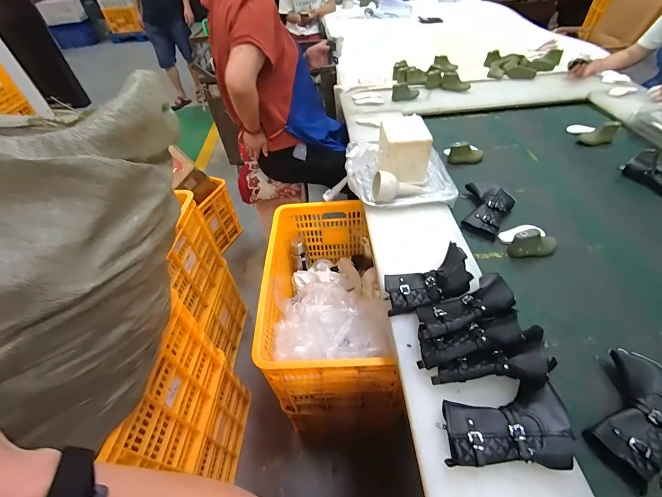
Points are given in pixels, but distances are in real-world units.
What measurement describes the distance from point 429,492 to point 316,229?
0.898 meters

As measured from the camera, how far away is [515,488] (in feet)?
1.561

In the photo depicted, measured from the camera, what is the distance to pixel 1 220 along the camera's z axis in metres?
0.348

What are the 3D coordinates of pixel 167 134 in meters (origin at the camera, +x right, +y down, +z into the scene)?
(-0.288, -0.201, 0.555)

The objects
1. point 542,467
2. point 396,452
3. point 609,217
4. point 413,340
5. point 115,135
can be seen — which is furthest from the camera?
point 396,452

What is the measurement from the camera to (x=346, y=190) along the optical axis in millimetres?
1095

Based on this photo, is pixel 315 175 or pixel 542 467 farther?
pixel 315 175

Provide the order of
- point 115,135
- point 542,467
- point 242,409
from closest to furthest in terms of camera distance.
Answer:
point 115,135 → point 542,467 → point 242,409

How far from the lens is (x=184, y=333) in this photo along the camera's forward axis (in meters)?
0.856

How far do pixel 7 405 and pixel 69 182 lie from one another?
291 millimetres

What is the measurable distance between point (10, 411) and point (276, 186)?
1.100m

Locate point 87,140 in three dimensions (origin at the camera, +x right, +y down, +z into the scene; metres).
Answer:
(-0.310, -0.138, 0.403)

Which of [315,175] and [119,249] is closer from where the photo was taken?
[119,249]

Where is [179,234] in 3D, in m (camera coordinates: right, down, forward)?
(-0.492, -0.044, 1.020)

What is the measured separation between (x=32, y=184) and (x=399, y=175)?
0.881 meters

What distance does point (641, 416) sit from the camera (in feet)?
1.734

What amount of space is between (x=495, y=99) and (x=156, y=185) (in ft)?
4.901

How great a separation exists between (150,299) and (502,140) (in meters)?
1.335

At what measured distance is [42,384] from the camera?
420 millimetres

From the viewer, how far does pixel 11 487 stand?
207mm

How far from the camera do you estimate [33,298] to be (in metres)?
0.366

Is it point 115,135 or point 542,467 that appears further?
point 542,467

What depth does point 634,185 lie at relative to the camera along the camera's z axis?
100.9 cm
